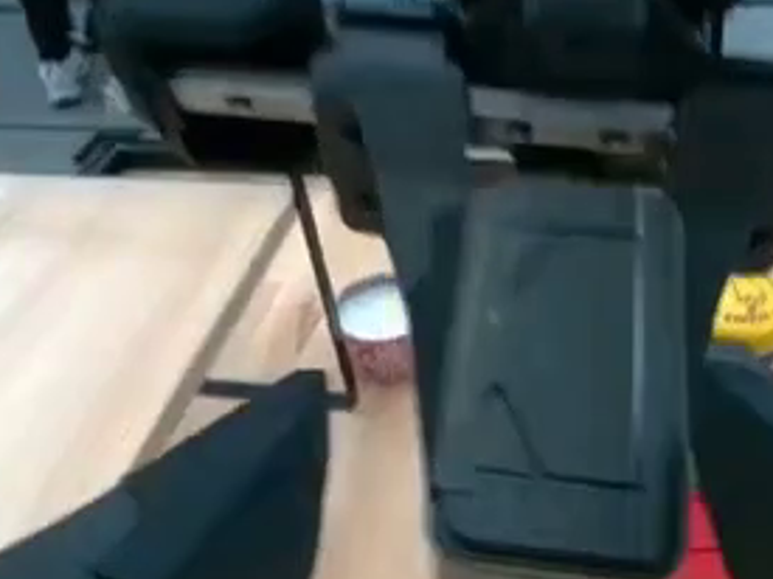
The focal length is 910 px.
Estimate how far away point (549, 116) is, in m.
0.18
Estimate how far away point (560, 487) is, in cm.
10.7
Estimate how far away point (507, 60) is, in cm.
18.0
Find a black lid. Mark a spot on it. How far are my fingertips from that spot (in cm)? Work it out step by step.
Where the fingertips would meet: at (522, 412), depth ≈ 11.0 cm
Black lid: at (557, 473), depth ≈ 10.7 cm
Forward = object depth − fingertip depth = 10.7 − 11.0 = -0.3 cm
Right of the fingertips ≈ 0.4 cm
Down from the fingertips ≈ 0.7 cm
Distance = √(forward² + right² + down²) = √((-0.3)² + 0.4² + 0.7²) = 0.9 cm
